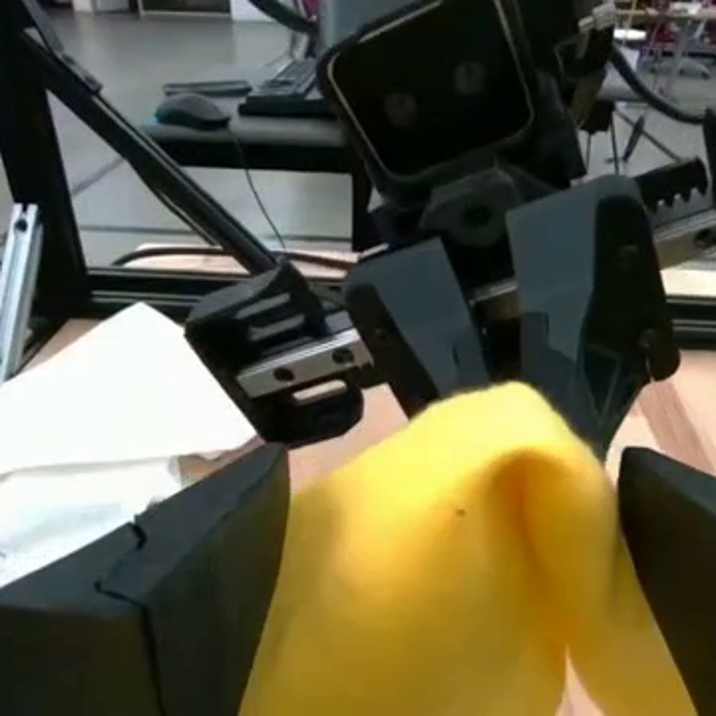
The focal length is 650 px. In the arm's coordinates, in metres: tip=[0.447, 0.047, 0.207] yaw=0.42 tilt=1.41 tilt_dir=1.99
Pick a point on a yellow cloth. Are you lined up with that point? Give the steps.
Yellow cloth: pixel (460, 579)
Going straight down, the gripper lands at: (458, 471)
Offset right in the image ≈ -0.001 m
Offset up in the image ≈ -0.020 m
Image right, in the arm's axes = (cos(yaw), sin(yaw)) = (cos(0.42), sin(0.42)) = (0.913, 0.408)
Image up, in the arm's axes = (-sin(yaw), cos(yaw)) = (-0.408, 0.913)
Move = offset right * image right + offset up * image up = -0.001 * (0.913, 0.408) + (-0.020) * (-0.408, 0.913) = (0.007, -0.019) m
Target = tip + move = (0.447, 0.047) + (0.007, -0.019) = (0.454, 0.028) m
Distance to move = sqrt(0.007^2 + (-0.019)^2) = 0.02025 m
Lined up (within 0.02 m)? 0.02025 >= 0.02, so no
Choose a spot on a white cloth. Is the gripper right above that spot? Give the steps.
White cloth: pixel (58, 446)
Going straight down, the gripper lands at: (458, 471)
Offset right in the image ≈ -0.209 m
Offset up in the image ≈ 0.226 m
Image right, in the arm's axes = (cos(yaw), sin(yaw)) = (cos(0.42), sin(0.42)) = (0.913, 0.408)
Image up, in the arm's axes = (-sin(yaw), cos(yaw)) = (-0.408, 0.913)
Move = offset right * image right + offset up * image up = -0.209 * (0.913, 0.408) + 0.226 * (-0.408, 0.913) = (-0.283, 0.121) m
Target = tip + move = (0.447, 0.047) + (-0.283, 0.121) = (0.164, 0.168) m
Distance to move = sqrt((-0.283)^2 + 0.121^2) = 0.308 m
Lined up (within 0.02 m)? 0.308 >= 0.02, so no
